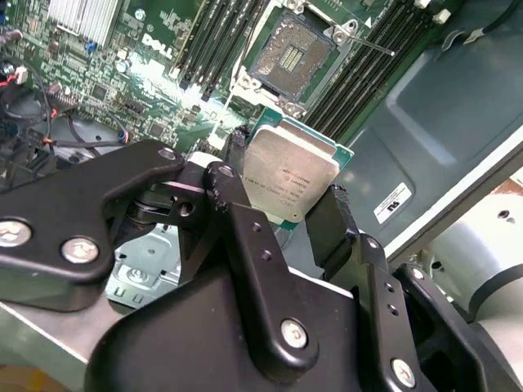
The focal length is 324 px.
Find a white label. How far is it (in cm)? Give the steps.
Position in the image: (392, 203)
Edge pixels: (376, 218), (407, 188)
Size in the image = sqrt((407 - 376)**2 + (218 - 188)**2) = 43 px
Physical size ~ 3.0 cm
Distance = focal length * physical size / size in the image = 324 * 3.0 / 43 = 22.6 cm
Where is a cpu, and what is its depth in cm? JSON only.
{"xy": [292, 168], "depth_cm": 14.4}
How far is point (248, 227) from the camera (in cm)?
8.6
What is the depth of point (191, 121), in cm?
30.2
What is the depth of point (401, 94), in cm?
28.0
